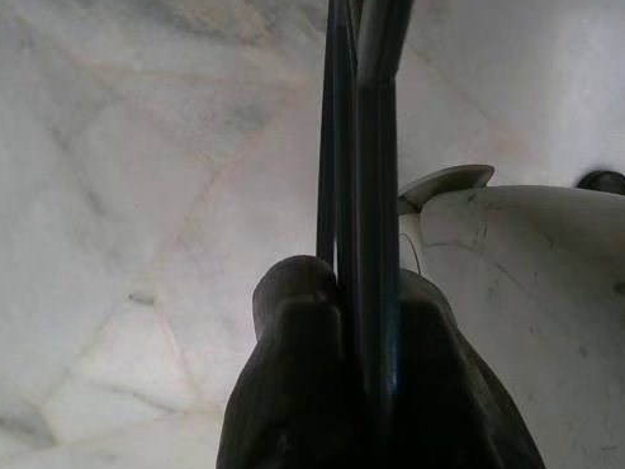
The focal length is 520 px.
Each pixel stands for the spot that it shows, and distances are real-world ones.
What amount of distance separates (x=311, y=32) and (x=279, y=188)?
0.18m

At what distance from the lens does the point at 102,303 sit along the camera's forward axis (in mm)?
653

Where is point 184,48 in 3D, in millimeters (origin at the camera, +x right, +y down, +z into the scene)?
(-150, -217, 594)

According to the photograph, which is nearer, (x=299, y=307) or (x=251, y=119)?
(x=299, y=307)

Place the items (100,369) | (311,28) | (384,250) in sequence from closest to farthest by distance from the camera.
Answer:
(384,250), (311,28), (100,369)

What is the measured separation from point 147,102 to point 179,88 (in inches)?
1.66

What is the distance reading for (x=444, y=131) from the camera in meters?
0.60

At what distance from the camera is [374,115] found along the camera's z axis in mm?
62

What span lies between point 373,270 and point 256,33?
1.909 ft

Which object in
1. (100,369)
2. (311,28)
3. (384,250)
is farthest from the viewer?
(100,369)

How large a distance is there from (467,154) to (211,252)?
332 mm

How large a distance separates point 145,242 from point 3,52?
0.932 feet

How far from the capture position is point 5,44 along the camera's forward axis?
1.978 feet

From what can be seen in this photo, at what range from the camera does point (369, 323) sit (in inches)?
2.47

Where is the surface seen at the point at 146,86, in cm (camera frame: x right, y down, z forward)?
(-19.7, -17.5, 60.3)

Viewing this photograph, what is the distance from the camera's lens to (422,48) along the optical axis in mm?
590

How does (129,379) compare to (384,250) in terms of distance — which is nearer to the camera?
(384,250)

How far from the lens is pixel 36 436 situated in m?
0.69

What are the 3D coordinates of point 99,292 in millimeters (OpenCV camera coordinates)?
(-273, 74, 651)

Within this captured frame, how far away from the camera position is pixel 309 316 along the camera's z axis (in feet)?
0.23

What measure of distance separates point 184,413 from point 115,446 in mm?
109

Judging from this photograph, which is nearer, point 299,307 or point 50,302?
point 299,307

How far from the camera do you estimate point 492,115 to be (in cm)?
60.1
